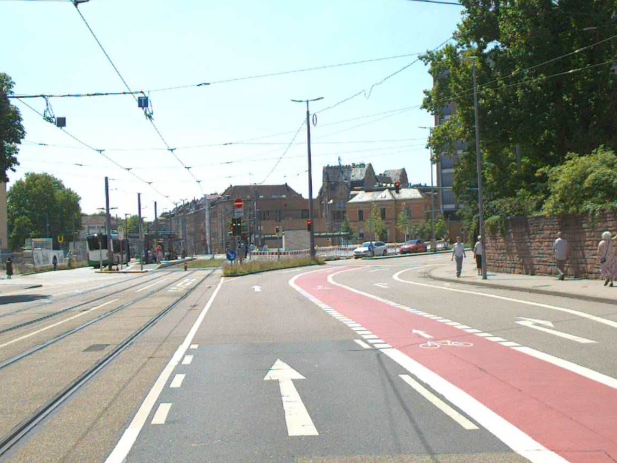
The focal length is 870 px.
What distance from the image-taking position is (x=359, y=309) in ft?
69.7

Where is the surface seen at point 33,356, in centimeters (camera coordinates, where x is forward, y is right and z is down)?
(1304, -410, 178)

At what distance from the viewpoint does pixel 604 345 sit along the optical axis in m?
12.6

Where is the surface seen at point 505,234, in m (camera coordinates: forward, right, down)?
(39.41, 8.92, 0.13)

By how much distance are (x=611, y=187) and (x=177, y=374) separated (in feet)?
78.5

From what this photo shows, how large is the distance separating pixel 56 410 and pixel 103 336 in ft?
24.9

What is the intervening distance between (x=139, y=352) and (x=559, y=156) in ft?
98.4

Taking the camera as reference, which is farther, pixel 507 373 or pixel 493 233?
pixel 493 233

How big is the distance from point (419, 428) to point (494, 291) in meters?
21.0

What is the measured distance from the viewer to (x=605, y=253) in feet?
83.5

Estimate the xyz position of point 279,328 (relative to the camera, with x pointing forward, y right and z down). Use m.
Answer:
(16.44, -0.55, 1.75)

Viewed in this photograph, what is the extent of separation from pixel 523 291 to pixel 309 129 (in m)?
41.7

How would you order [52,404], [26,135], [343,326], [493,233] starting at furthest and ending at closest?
[493,233] → [26,135] → [343,326] → [52,404]

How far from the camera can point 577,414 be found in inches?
302

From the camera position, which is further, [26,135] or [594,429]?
[26,135]

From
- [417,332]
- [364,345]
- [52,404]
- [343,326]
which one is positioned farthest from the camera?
[343,326]

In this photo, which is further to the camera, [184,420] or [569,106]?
[569,106]

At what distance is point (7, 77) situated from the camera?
38224mm

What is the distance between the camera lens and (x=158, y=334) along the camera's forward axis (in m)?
15.9

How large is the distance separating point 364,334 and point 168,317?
690 cm

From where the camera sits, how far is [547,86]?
1546 inches

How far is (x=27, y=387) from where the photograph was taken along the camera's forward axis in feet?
33.0

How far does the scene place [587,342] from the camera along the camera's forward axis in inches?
506
